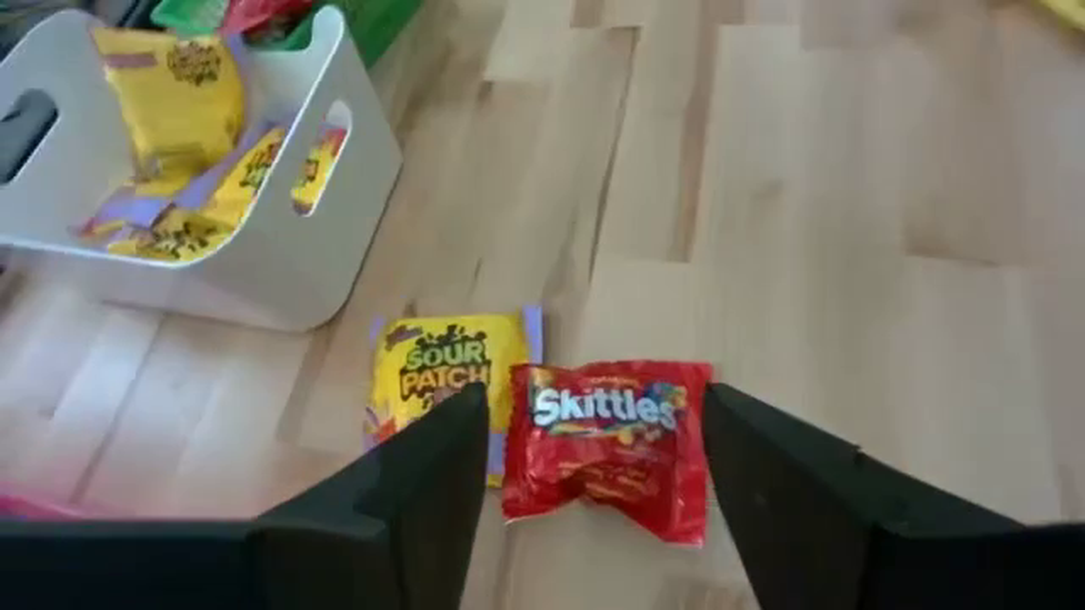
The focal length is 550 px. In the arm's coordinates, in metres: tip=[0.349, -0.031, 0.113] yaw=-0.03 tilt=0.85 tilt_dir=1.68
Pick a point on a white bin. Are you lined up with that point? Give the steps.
White bin: at (322, 255)
Where the gripper would land if lowered straight down: (621, 495)
Gap right in the picture ≈ -0.126 m
Gap up in the picture ≈ 0.104 m
Picture right, in the arm's axes = (cos(yaw), sin(yaw)) = (cos(-0.03), sin(-0.03)) = (1.000, -0.030)
Picture up, in the arm's axes = (-sin(yaw), cos(yaw)) = (0.030, 1.000)
Move = gap right × picture right + gap up × picture up = -0.126 × (1.000, -0.030) + 0.104 × (0.030, 1.000) = (-0.123, 0.108) m
New position = tip + move = (0.349, -0.031) + (-0.123, 0.108) = (0.226, 0.077) m
Length of the move = √((-0.123)² + 0.108²) = 0.164 m
Lined up (within 0.02 m)? 0.164 ≥ 0.02, so no
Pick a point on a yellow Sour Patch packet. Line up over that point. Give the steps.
Yellow Sour Patch packet: at (445, 373)
Where the gripper would land if lowered straight down: (621, 495)
Gap right in the picture ≈ -0.071 m
Gap up in the picture ≈ 0.051 m
Picture right, in the arm's axes = (cos(yaw), sin(yaw)) = (cos(-0.03), sin(-0.03)) = (1.000, -0.030)
Picture up, in the arm's axes = (-sin(yaw), cos(yaw)) = (0.030, 1.000)
Move = gap right × picture right + gap up × picture up = -0.071 × (1.000, -0.030) + 0.051 × (0.030, 1.000) = (-0.069, 0.053) m
New position = tip + move = (0.349, -0.031) + (-0.069, 0.053) = (0.280, 0.022) m
Length of the move = √((-0.069)² + 0.053²) = 0.087 m
Lined up to begin with (within 0.02 m)? 0.087 ≥ 0.02, so no
